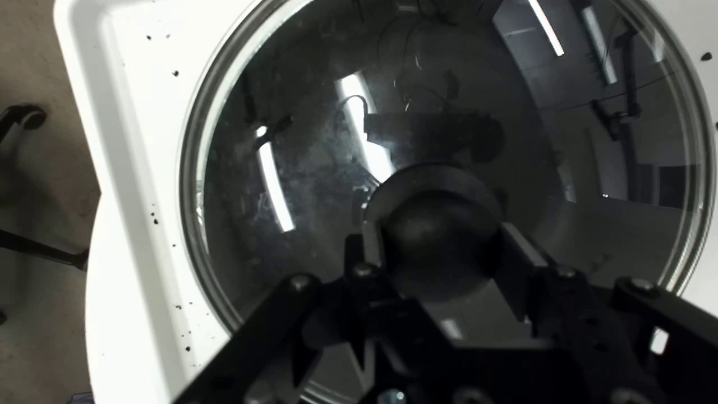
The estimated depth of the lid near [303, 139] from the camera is 208 mm.
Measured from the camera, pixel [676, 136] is 188 mm away.
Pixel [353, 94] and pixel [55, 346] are 1780 mm apart.
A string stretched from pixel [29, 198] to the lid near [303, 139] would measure 1582 mm.
